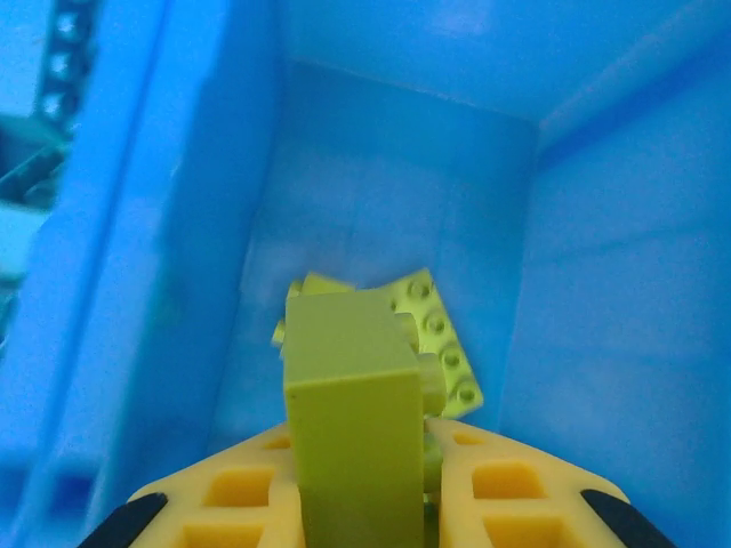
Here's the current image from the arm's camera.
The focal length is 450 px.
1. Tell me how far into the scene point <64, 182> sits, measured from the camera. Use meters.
0.083 m
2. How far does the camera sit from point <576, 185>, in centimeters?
18.1 cm
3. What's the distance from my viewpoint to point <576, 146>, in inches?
7.3 in
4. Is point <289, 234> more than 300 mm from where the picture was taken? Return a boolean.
false
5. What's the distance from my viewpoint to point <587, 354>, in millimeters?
154 mm
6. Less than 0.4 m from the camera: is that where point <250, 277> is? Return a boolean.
true
